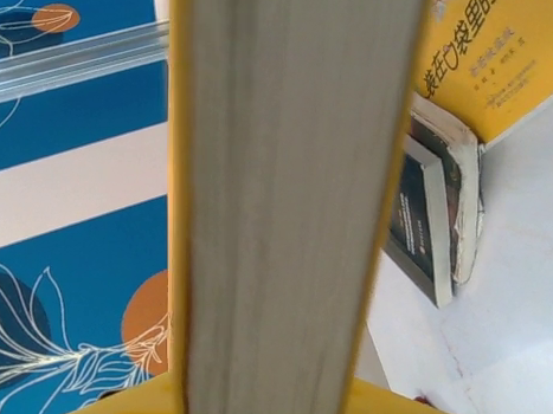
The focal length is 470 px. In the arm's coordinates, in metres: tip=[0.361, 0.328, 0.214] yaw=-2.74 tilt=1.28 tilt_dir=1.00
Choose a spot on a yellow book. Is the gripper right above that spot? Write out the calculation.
Yellow book: at (508, 32)
Going straight down, the gripper lands: right of the image
Offset right in the image ~ -0.131 m
Offset up in the image ~ -0.054 m
Image right, in the arm's axes = (cos(yaw), sin(yaw)) = (cos(-2.74), sin(-2.74)) = (-0.920, -0.391)
Image up, in the arm's axes = (-sin(yaw), cos(yaw)) = (0.391, -0.920)
Move = offset right * image right + offset up * image up = -0.131 * (-0.920, -0.391) + (-0.054) * (0.391, -0.920) = (0.099, 0.101) m
Goal = tip + move = (0.361, 0.328) + (0.099, 0.101) = (0.460, 0.429) m
Distance to move = sqrt(0.099**2 + 0.101**2) = 0.141 m
Lined up (within 0.02 m)? 0.141 >= 0.02, so no
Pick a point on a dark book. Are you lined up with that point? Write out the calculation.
Dark book: at (431, 221)
Going straight down, the gripper lands: right of the image
Offset right in the image ~ -0.100 m
Offset up in the image ~ -0.184 m
Image right, in the arm's axes = (cos(yaw), sin(yaw)) = (cos(-2.74), sin(-2.74)) = (-0.920, -0.391)
Image up, in the arm's axes = (-sin(yaw), cos(yaw)) = (0.391, -0.920)
Move = offset right * image right + offset up * image up = -0.100 * (-0.920, -0.391) + (-0.184) * (0.391, -0.920) = (0.020, 0.208) m
Goal = tip + move = (0.361, 0.328) + (0.020, 0.208) = (0.381, 0.536) m
Distance to move = sqrt(0.020**2 + 0.208**2) = 0.209 m
Lined up (within 0.02 m)? 0.209 >= 0.02, so no
